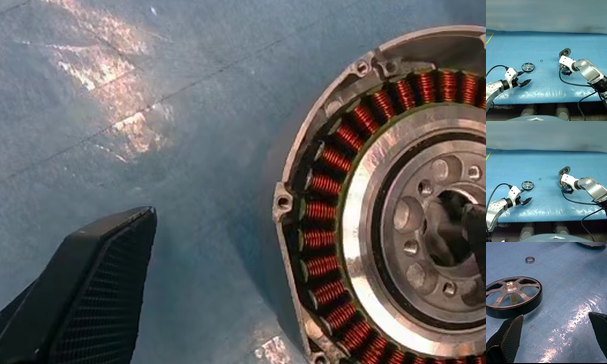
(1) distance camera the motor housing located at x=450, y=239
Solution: It's 104 mm away.
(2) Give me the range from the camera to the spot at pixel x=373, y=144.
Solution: It's 100 mm away.
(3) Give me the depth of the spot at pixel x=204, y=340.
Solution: 119 mm, roughly.
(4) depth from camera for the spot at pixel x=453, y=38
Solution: I'd estimate 103 mm.
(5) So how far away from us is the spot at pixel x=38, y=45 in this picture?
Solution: It's about 114 mm away.
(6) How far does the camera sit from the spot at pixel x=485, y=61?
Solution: 109 mm.
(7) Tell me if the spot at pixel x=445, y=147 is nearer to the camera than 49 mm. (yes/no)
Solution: No.
